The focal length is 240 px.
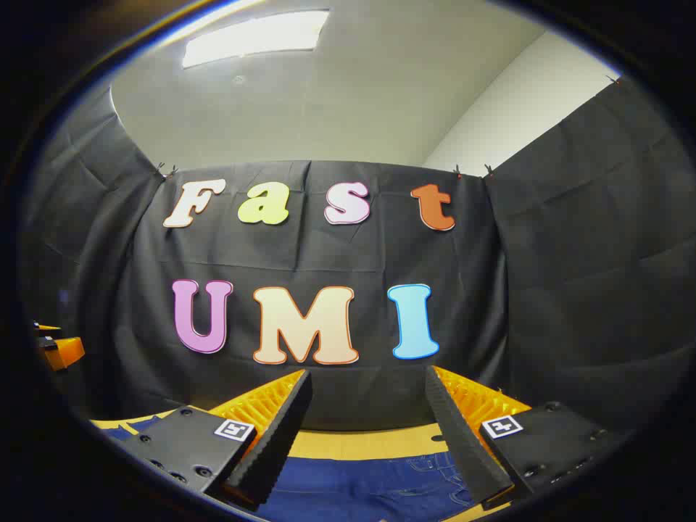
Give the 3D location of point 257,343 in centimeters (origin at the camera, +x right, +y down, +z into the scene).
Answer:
(-29.0, 28.9, 65.0)

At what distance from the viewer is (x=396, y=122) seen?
1.492 m

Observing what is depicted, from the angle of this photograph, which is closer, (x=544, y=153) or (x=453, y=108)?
(x=544, y=153)

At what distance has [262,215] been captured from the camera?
0.762m

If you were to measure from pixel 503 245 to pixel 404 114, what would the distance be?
1.363 metres

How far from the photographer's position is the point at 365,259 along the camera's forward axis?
29.43 inches

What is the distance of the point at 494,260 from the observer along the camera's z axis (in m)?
0.773

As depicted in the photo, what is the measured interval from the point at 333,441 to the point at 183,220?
3.368 ft

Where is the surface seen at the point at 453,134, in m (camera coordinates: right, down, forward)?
(0.752, -1.082, 1.352)

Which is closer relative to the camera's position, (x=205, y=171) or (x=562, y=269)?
(x=562, y=269)

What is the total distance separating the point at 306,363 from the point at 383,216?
24.14 inches

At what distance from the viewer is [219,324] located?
63.9cm

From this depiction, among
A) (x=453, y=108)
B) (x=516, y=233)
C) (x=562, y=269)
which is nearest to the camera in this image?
(x=562, y=269)

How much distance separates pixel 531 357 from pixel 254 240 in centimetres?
110.2

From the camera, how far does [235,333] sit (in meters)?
0.650

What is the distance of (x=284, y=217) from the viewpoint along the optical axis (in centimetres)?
76.8

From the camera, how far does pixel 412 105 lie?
128.6cm
